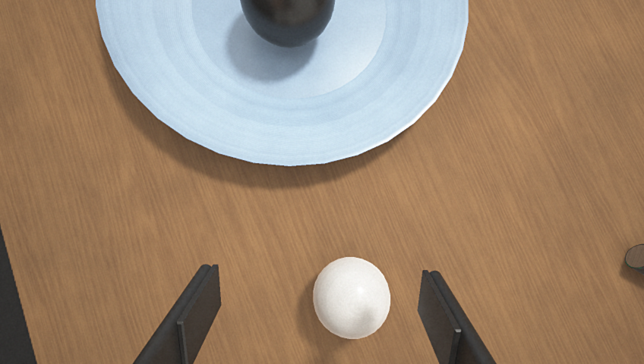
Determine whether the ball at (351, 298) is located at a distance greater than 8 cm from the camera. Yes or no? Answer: yes
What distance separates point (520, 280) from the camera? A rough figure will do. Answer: about 21 cm
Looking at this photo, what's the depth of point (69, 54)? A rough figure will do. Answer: about 21 cm
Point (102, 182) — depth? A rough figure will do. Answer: about 20 cm
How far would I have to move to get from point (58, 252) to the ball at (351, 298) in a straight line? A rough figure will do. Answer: about 17 cm
